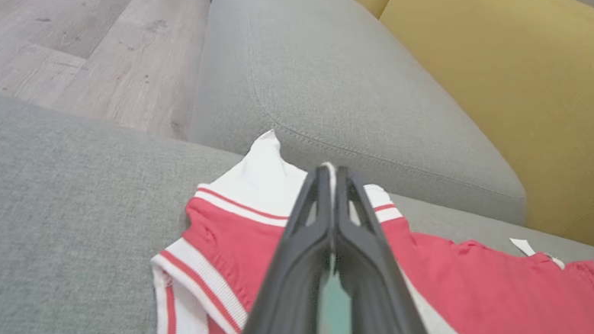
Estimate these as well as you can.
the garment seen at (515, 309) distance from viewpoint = 272 millimeters
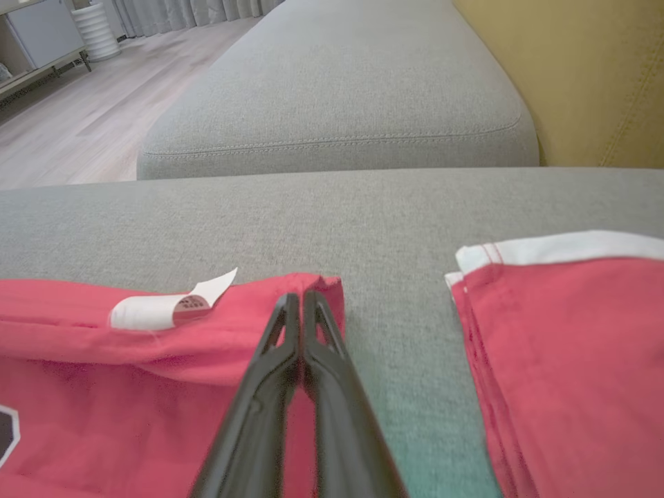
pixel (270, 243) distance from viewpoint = 218 millimeters
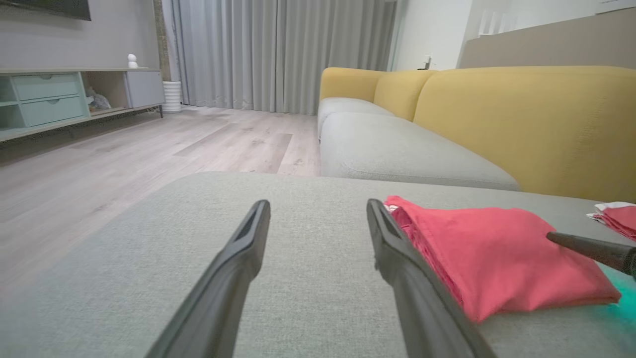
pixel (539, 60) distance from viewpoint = 1056 millimeters
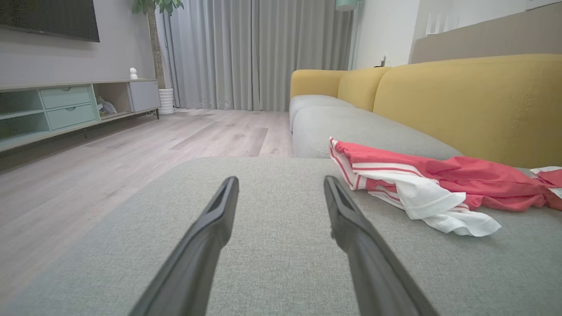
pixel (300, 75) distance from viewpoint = 2816 millimeters
